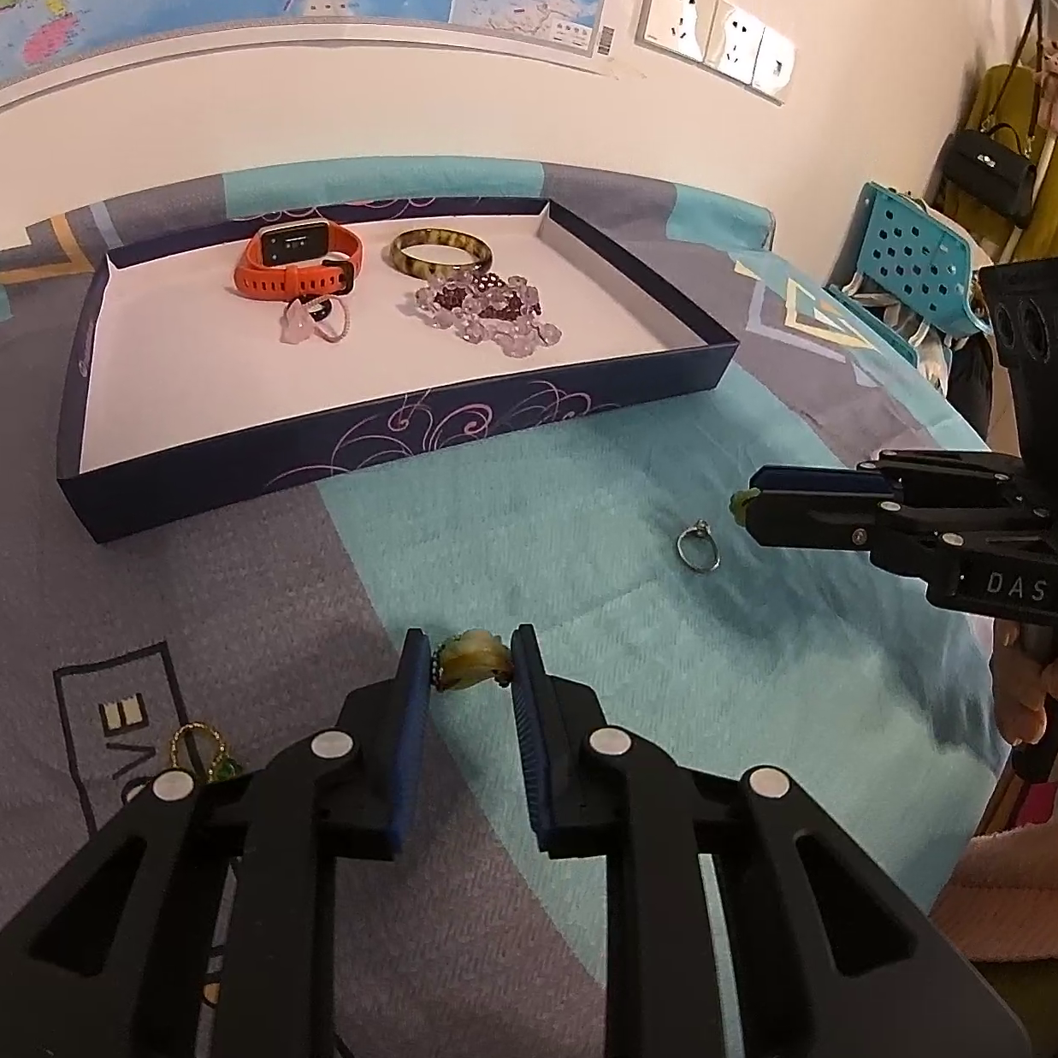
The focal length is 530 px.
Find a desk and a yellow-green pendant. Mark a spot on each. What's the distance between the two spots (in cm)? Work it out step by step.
Desk: pixel (33, 557), depth ≈ 13.6 cm
Yellow-green pendant: pixel (471, 658), depth ≈ 12.0 cm
Difference in the image plane ≈ 15.2 cm
Depth difference = 13.6 − 12.0 = 1.6 cm
Distance = √(difference in the image plane² + depth difference²) = √(15.2² + 1.6²) = 15.3 cm
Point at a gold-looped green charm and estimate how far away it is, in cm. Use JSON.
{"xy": [202, 749], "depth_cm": 11.5}
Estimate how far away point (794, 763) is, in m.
0.131
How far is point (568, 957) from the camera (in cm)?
9.3
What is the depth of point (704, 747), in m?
0.135
